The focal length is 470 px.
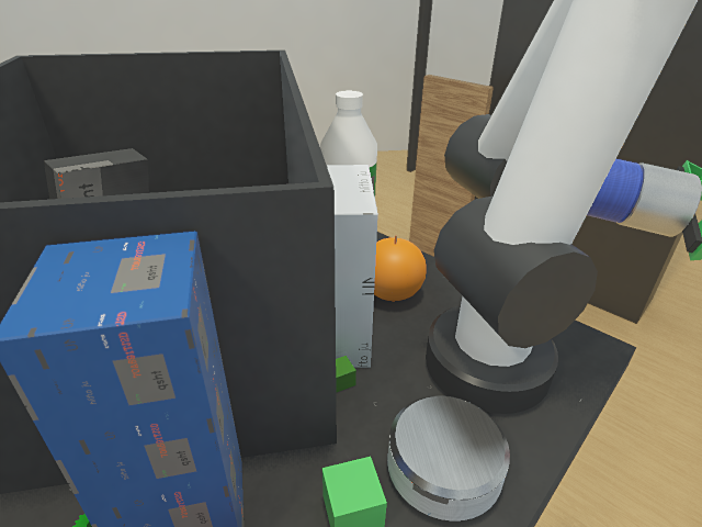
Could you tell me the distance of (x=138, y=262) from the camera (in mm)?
223

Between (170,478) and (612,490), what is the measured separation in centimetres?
144.4

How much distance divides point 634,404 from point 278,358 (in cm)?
164.0

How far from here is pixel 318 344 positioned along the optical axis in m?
0.31

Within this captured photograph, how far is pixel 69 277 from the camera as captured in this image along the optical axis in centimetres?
21.3

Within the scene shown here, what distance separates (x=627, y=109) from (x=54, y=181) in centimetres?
47.4

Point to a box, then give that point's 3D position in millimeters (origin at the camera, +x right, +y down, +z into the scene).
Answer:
(354, 260), at (3, -2, 375)

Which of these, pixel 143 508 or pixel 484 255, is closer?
pixel 143 508

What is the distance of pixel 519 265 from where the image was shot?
12.88 inches

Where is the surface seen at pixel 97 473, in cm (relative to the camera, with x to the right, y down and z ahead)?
(-12.3, 10.2, 23.1)

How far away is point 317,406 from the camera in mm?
347

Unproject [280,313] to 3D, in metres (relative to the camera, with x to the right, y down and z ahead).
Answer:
(-0.044, 0.031, 0.293)

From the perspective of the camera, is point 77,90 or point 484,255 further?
point 77,90

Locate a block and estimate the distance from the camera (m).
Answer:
(344, 373), 0.409 m

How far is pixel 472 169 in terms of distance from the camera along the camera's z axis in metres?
0.51

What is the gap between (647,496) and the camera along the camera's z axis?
1.30 meters

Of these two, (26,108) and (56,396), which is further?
(26,108)

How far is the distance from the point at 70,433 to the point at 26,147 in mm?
437

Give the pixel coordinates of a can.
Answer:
(448, 458)

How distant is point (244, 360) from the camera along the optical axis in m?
0.31
